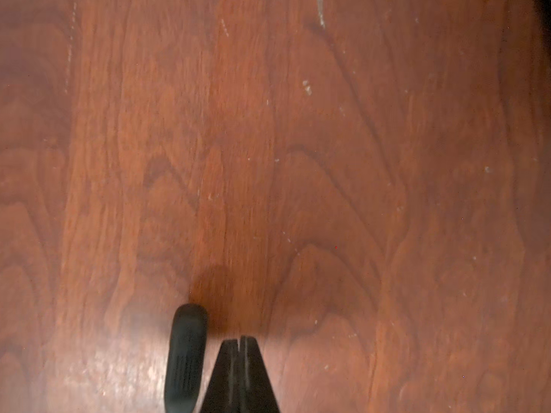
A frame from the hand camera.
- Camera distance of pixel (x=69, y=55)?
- 10.0 cm
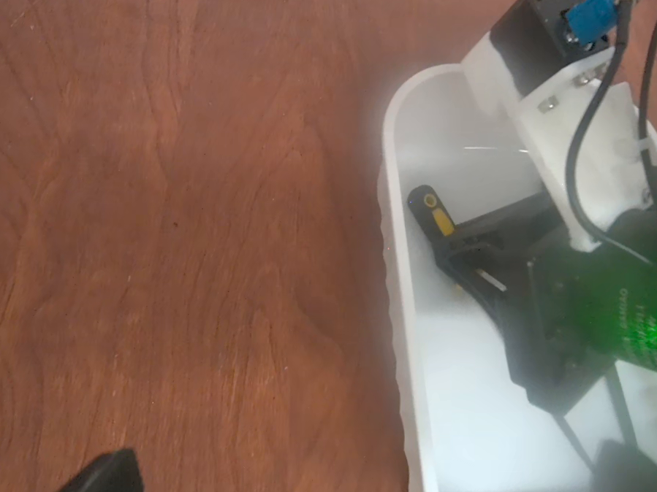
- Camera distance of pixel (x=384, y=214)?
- 27.7 cm
